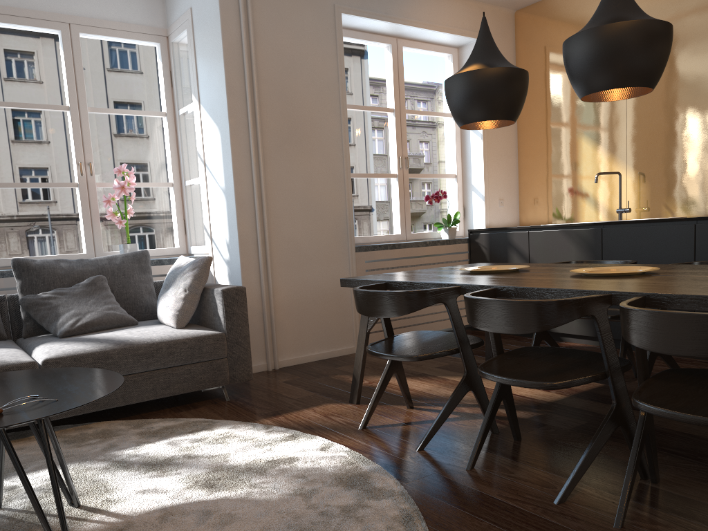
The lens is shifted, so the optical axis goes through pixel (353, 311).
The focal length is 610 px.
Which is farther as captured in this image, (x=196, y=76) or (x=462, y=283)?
(x=196, y=76)

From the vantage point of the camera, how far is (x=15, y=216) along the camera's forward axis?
50.7 metres

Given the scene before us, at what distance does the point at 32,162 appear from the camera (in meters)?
50.8

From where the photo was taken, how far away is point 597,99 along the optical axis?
264cm

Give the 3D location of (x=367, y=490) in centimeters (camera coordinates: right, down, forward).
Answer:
(5, 64, 217)

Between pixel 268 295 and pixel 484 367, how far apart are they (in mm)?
2256

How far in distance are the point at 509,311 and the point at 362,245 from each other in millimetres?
2769

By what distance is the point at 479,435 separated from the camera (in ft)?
7.79

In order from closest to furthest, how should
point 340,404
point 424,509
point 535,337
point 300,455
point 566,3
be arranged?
point 424,509 → point 300,455 → point 340,404 → point 535,337 → point 566,3

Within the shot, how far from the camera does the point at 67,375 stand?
2.17m

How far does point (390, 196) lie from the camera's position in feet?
192

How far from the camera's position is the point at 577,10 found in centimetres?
496

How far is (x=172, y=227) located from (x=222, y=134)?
50312 mm

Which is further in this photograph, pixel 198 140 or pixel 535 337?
pixel 198 140

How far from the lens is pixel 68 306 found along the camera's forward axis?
11.6 feet

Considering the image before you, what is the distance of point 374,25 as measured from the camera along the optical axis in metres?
4.71

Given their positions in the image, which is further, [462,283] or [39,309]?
[39,309]

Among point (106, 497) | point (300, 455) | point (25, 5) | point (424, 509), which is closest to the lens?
point (424, 509)

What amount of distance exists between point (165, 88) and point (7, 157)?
54.1 m

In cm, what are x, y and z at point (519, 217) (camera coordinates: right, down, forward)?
(154, -87, 569)

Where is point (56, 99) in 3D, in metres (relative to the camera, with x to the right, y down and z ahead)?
(-24.72, -17.57, 50.79)

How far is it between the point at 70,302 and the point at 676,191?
4.21 metres

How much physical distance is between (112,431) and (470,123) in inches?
95.0
